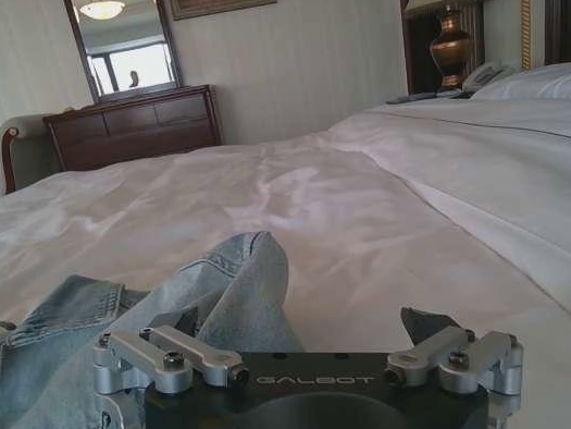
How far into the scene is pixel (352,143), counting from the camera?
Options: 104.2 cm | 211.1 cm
104.2 cm
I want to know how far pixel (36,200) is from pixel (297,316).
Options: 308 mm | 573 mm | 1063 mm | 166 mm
1063 mm
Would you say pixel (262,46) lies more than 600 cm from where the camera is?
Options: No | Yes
No
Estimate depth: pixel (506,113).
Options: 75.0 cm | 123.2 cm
75.0 cm
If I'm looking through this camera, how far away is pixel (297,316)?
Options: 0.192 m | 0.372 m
0.372 m
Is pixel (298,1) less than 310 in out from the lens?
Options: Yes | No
Yes
